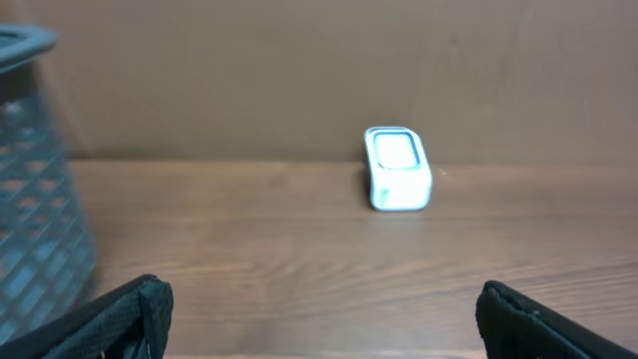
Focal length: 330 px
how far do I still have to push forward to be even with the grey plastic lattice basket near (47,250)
around 6.3 inches
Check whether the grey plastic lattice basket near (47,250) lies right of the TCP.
no
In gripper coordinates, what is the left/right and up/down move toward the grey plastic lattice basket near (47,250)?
left: 9.7 inches and down: 4.4 inches
